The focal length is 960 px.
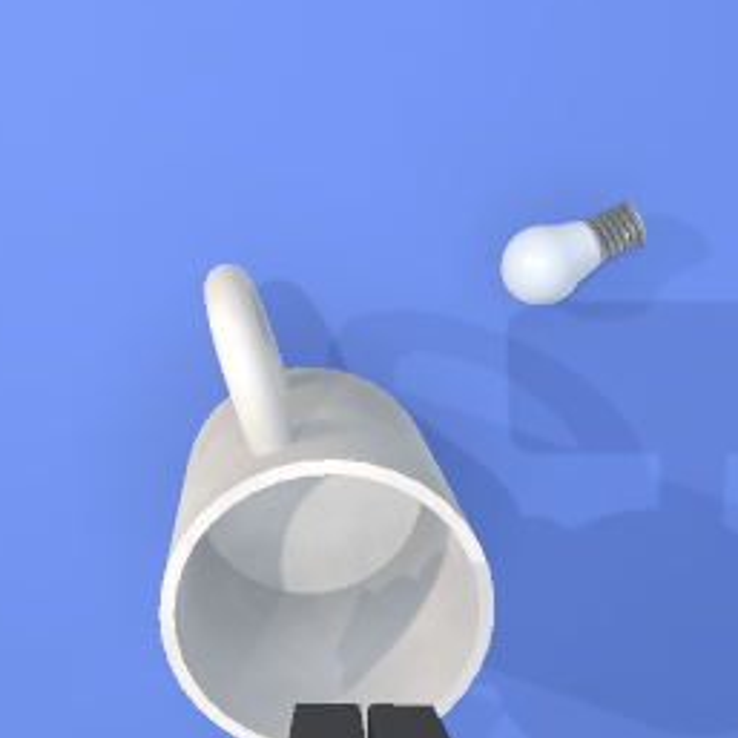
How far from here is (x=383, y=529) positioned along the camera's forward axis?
0.271 m

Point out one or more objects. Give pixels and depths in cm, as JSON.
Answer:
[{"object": "bulb", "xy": [567, 254], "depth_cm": 24.3}, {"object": "mug", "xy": [314, 547], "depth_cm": 27.0}]

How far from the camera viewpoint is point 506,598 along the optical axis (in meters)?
0.285

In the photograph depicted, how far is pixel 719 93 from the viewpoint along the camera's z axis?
0.257 metres

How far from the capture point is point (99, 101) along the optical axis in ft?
0.785

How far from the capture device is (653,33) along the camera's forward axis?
0.826 ft
